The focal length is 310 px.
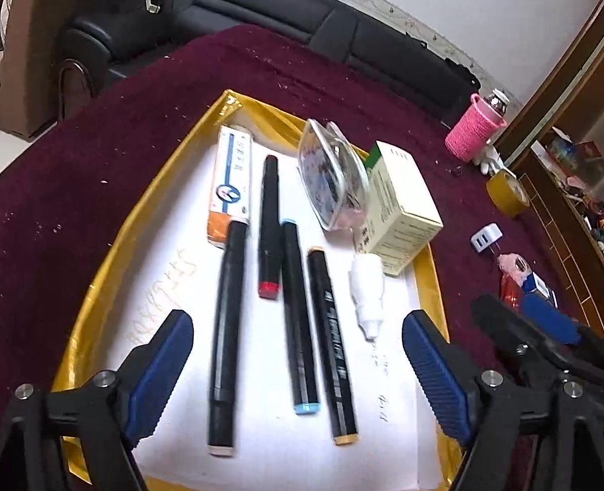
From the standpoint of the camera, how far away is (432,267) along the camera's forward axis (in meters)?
0.25

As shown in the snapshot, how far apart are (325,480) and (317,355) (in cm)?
8.5

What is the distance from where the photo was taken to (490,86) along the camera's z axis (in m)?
1.53

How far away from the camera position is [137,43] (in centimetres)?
92.4

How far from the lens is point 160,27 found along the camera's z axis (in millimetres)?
1034

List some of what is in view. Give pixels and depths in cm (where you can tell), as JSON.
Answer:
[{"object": "orange-and-white box", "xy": [232, 187], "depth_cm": 23.0}, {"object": "maroon table", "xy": [21, 243]}, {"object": "small white bottle", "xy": [369, 294], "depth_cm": 22.8}, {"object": "clear pouch", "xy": [330, 177]}, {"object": "tray", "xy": [107, 294], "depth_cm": 13.1}, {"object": "cream carton", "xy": [402, 207], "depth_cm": 22.3}]

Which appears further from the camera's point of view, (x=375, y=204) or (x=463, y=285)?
(x=463, y=285)

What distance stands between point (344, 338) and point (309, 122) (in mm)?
180

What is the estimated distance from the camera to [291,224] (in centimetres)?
24.4

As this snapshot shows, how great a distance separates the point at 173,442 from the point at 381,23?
1.77m

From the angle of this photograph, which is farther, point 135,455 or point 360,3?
point 360,3

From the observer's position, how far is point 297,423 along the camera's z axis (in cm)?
16.5

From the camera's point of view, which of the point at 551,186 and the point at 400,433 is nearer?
the point at 400,433

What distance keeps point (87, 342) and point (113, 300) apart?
0.109 feet

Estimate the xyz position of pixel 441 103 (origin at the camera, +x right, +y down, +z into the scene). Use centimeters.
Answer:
(77.1, -76.5, 146.3)

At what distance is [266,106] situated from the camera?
0.28m

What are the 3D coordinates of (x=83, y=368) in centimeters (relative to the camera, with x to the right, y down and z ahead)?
(-9.6, 5.6, 10.6)

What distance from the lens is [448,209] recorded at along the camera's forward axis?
438mm
